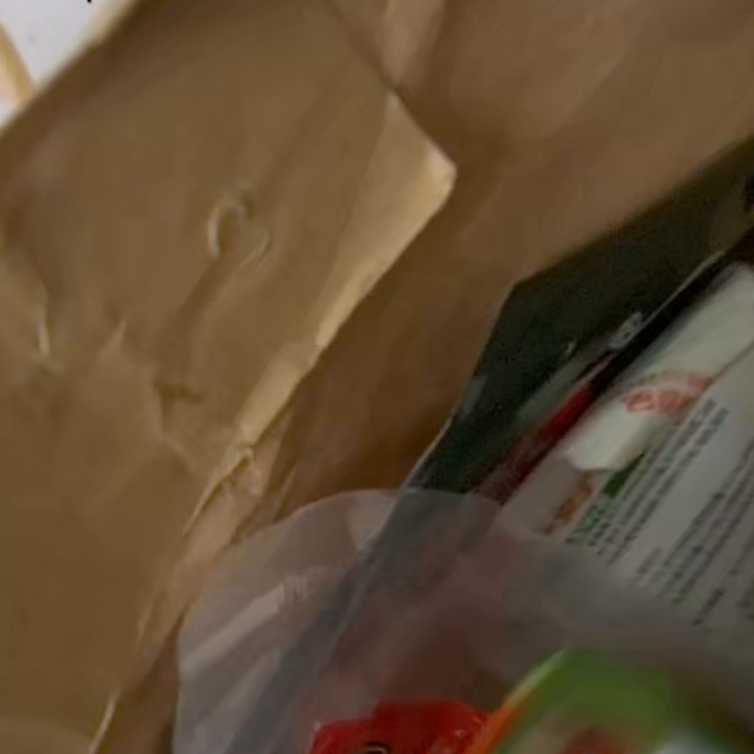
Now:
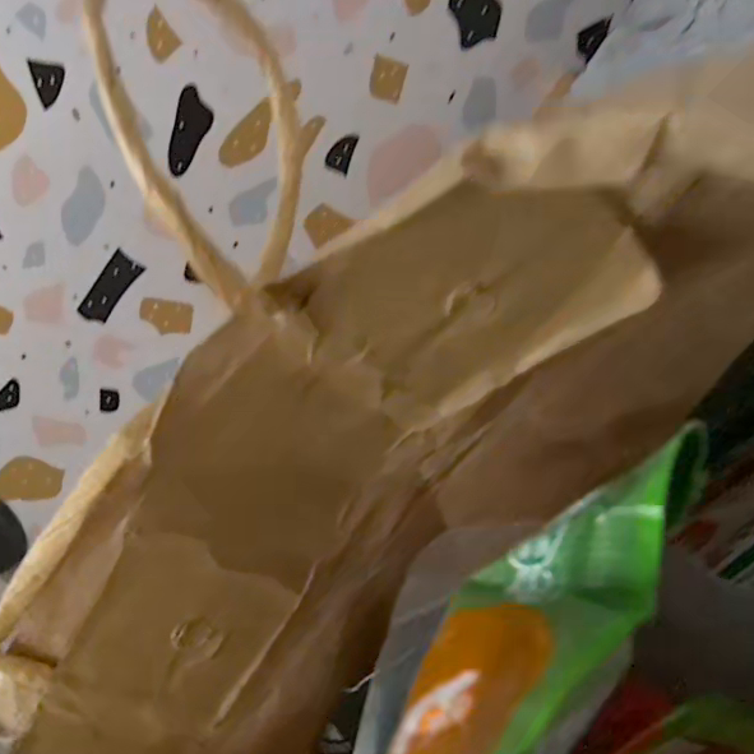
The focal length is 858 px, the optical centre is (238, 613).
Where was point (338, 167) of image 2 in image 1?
hidden
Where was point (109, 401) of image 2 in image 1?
out of view
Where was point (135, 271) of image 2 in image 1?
out of view
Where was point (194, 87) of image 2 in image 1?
out of view
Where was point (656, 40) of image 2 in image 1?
hidden
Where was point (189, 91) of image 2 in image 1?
out of view
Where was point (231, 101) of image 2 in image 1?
out of view
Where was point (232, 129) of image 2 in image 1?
out of view
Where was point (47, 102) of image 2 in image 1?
out of view
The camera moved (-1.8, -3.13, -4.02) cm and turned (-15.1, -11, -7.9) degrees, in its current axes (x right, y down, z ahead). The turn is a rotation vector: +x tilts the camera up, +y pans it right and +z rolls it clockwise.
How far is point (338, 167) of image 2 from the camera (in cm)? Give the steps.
Match in image 1: hidden, so can't triangulate
Depth ≈ 58.5 cm
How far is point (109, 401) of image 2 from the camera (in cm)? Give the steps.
Match in image 1: out of view, so can't triangulate
Depth ≈ 64.6 cm
